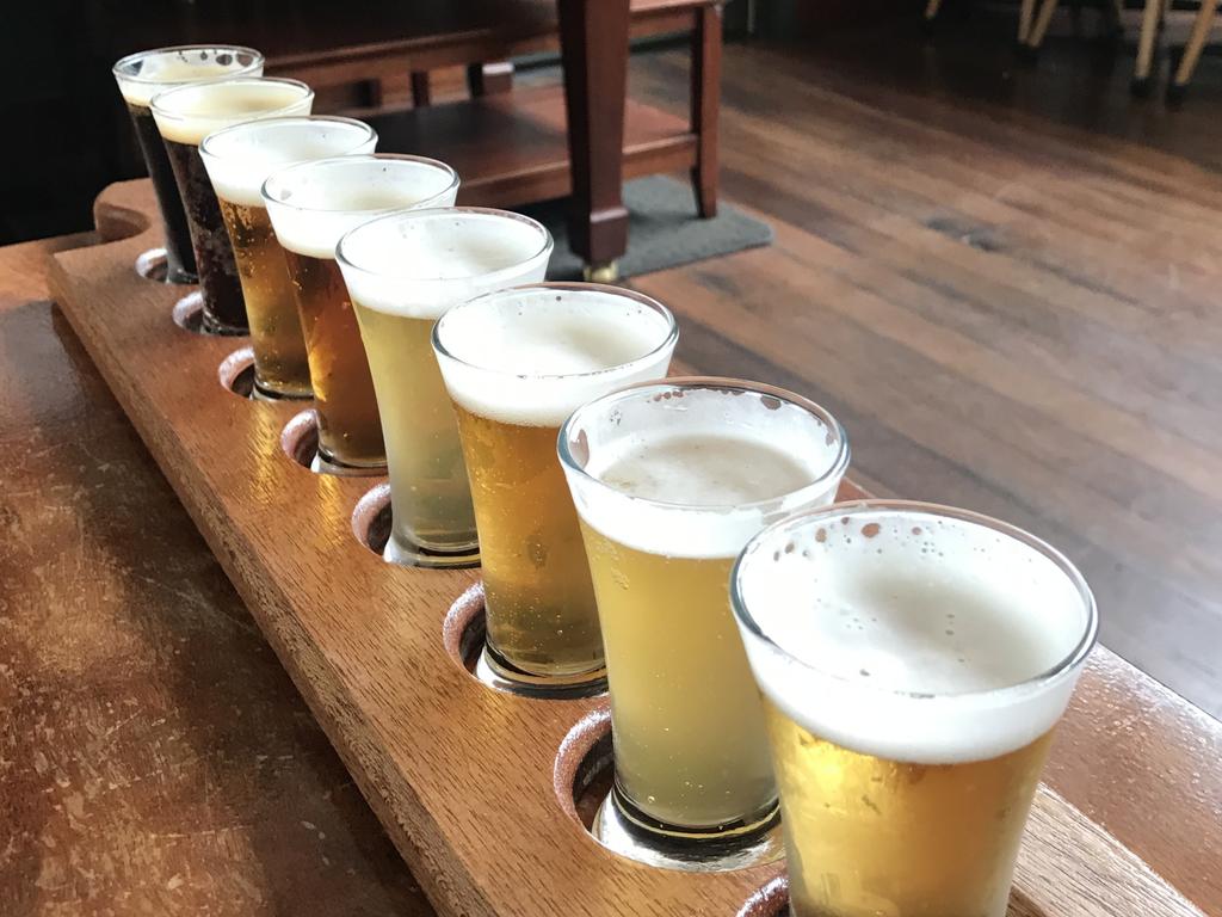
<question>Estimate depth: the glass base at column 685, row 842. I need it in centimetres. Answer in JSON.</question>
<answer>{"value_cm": 43.6}</answer>
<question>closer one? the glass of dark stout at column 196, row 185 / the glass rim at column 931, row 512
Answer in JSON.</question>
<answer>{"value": "glass rim"}</answer>
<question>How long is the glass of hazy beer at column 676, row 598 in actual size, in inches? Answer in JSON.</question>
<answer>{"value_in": 4.2}</answer>
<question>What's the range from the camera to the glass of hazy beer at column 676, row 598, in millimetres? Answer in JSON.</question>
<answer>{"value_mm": 407}</answer>
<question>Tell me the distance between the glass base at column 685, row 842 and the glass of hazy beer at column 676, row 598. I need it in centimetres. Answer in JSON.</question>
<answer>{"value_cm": 6.4}</answer>
